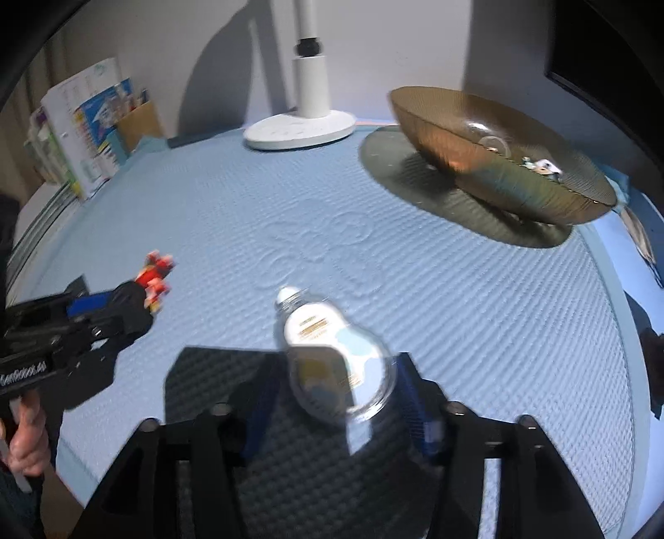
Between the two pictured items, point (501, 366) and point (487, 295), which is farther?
point (487, 295)

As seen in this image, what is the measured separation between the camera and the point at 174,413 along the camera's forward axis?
10.7cm

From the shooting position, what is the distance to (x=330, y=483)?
8.9 cm

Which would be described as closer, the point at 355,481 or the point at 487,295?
the point at 355,481

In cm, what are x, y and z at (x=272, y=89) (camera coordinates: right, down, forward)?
(-10.8, -35.3, 33.2)

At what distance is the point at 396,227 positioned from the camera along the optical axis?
179 millimetres

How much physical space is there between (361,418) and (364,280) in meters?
0.08

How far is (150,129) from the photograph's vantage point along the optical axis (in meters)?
0.35

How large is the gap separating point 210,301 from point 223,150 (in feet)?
0.86

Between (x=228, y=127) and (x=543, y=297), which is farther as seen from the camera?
(x=228, y=127)

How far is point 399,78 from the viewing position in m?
0.29

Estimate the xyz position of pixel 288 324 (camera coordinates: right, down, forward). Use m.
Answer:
(-0.022, 0.016, 0.121)

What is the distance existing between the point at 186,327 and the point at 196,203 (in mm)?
146

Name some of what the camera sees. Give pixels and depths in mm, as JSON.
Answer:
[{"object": "amber bowl", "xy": [498, 158], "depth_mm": 119}]

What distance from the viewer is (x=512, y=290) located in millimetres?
141

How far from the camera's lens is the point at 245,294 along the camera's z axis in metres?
0.15

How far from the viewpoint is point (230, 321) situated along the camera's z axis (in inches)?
5.51

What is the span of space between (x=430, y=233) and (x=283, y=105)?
0.38 meters
